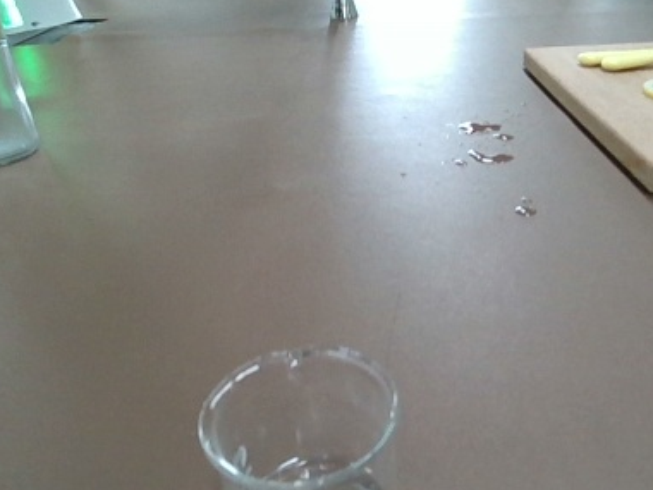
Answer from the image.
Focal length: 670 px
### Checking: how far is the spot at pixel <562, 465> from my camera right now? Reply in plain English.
The distance between the lens and the spot at pixel <562, 465> is 209mm.

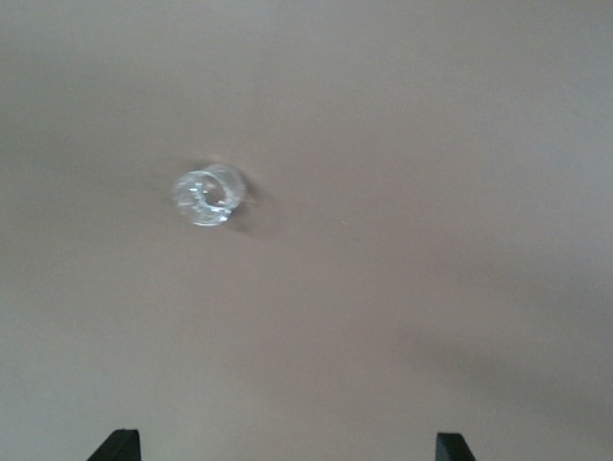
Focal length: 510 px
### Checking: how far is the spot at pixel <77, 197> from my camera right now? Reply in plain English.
The distance between the lens and the spot at pixel <77, 197> is 523mm.

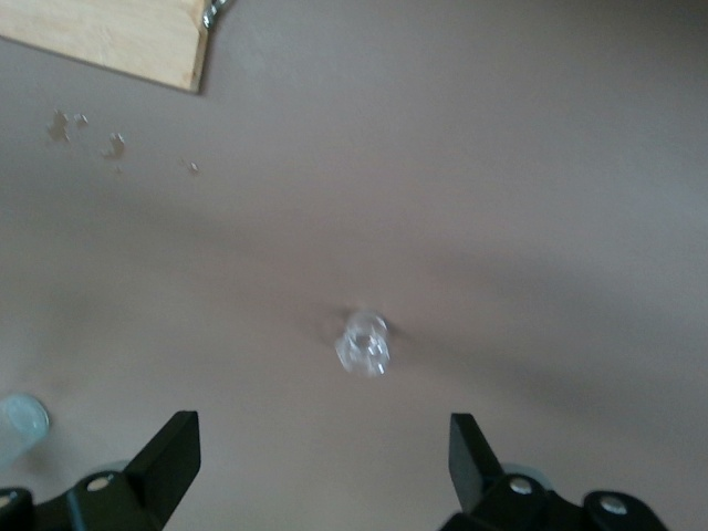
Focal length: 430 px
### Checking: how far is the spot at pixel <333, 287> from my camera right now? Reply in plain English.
The distance between the lens and the spot at pixel <333, 287> is 465mm.

